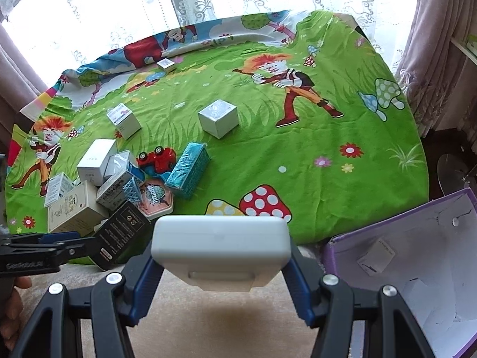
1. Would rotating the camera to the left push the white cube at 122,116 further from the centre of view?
no
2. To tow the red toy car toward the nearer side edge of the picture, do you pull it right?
no
